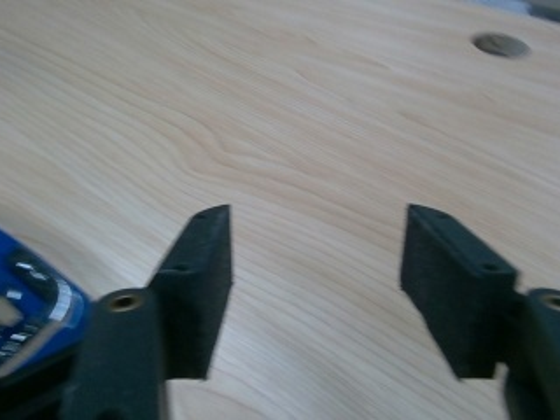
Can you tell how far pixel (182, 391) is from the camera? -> Roughly 14.3 centimeters
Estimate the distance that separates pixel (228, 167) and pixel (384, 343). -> Roughly 13.1 centimeters
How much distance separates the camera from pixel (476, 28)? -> Roughly 35.6 centimeters
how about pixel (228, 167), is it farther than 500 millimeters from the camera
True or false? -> False
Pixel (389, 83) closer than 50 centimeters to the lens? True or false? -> True
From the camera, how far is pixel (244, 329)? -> Roughly 15.9 centimeters
